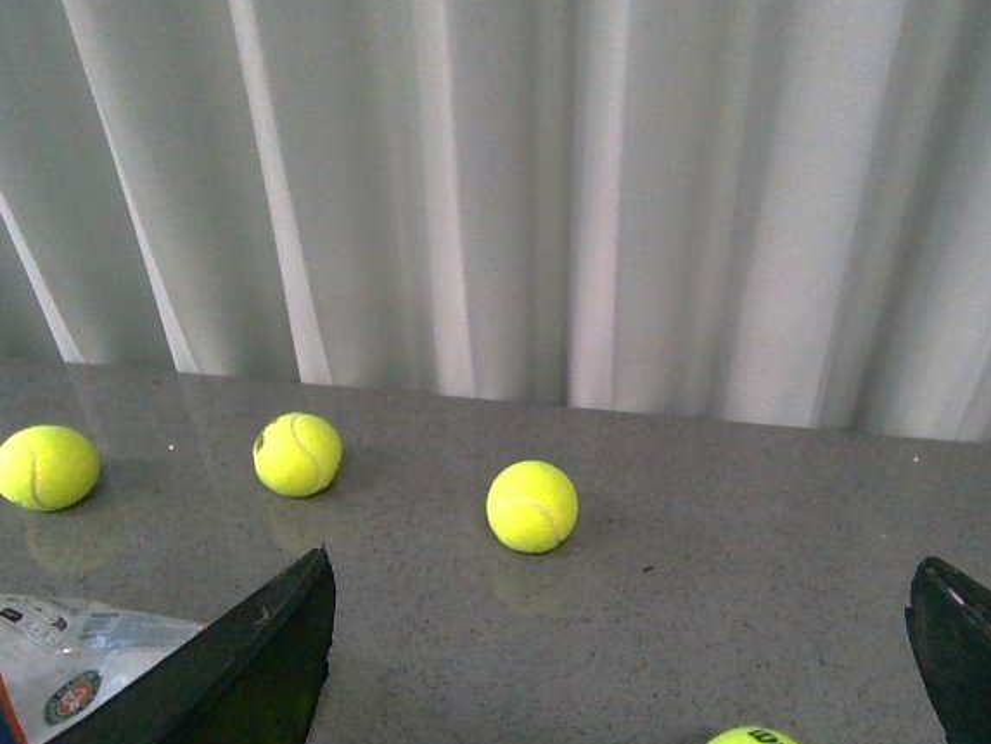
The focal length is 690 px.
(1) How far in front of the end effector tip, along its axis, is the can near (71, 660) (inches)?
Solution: The can near (71, 660) is 6.3 inches ahead.
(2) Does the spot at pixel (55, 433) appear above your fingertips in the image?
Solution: Yes.
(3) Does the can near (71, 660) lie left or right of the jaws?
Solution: Left, I think.
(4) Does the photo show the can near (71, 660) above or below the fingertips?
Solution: In the photo, the can near (71, 660) is below the fingertips.
